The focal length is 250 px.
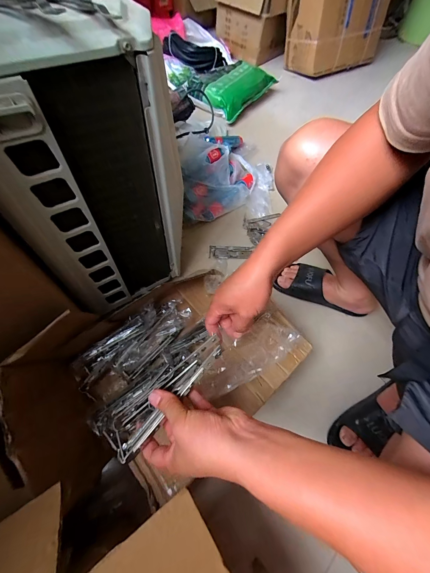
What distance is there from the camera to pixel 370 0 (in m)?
1.38

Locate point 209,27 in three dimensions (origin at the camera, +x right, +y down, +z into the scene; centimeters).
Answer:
(-4.1, -187.5, 178.5)

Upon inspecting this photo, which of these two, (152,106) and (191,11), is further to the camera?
(191,11)

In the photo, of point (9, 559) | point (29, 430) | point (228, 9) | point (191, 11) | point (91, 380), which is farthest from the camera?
point (191, 11)

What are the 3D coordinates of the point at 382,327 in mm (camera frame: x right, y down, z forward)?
(469, 116, 692)

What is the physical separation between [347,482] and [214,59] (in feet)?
5.67

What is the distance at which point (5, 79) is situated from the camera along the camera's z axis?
0.25m

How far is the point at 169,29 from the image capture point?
140.7 cm

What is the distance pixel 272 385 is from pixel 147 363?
297 millimetres

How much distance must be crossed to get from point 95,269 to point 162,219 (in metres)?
0.18

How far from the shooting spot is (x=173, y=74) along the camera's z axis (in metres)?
1.22

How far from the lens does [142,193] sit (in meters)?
0.47

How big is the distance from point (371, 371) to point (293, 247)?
51.4 centimetres

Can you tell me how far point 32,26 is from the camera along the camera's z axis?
0.26m

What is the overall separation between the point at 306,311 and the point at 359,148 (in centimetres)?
49.0

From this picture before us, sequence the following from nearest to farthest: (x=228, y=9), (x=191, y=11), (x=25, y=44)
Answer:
1. (x=25, y=44)
2. (x=228, y=9)
3. (x=191, y=11)

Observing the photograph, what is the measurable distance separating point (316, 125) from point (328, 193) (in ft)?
0.48

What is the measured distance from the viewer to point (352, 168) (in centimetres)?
31.3

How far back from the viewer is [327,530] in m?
0.20

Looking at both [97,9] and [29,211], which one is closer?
[97,9]

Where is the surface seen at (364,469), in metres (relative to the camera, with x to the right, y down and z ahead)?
(0.134, 0.164, 0.221)

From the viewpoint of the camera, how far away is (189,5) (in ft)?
5.38

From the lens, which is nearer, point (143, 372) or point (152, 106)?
point (152, 106)
